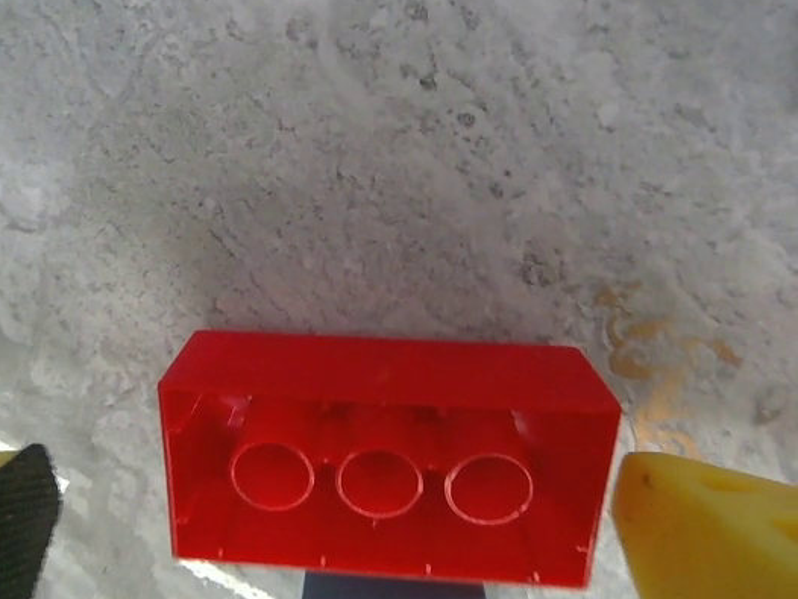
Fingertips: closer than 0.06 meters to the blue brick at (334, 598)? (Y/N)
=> Y
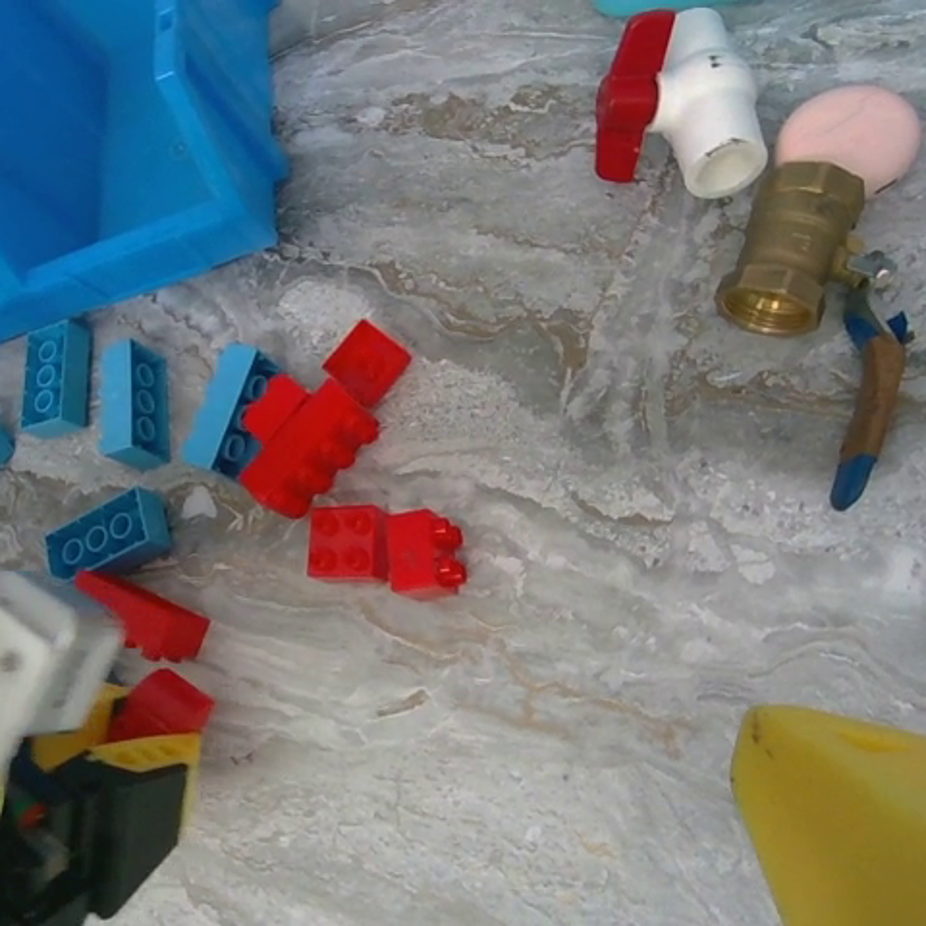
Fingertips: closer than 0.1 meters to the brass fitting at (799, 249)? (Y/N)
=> N
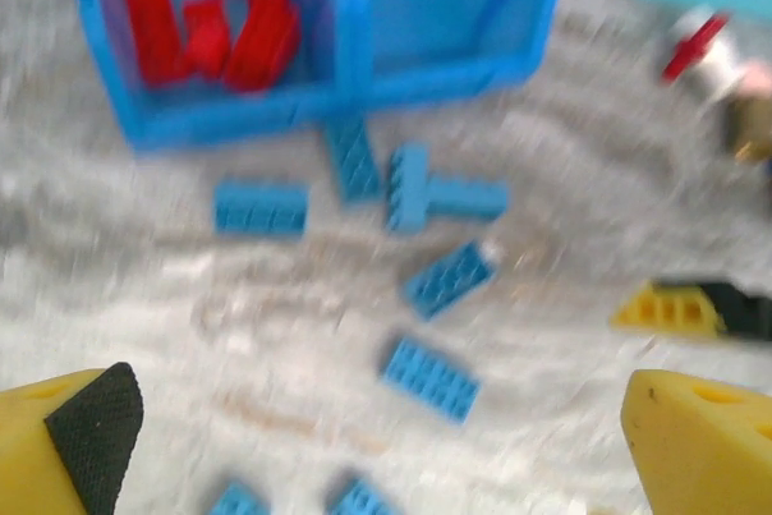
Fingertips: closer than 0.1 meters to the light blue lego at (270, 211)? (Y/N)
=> N
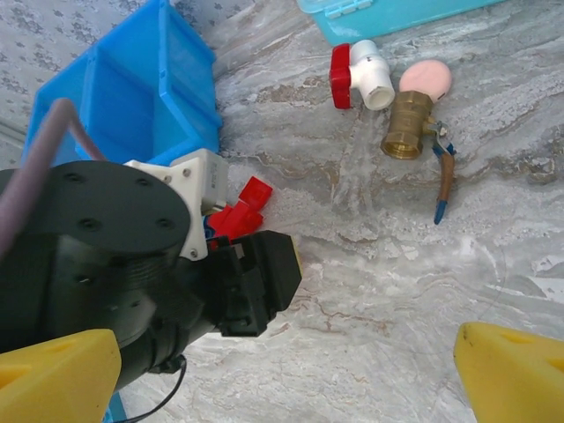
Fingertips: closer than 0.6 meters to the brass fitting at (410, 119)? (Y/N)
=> Y
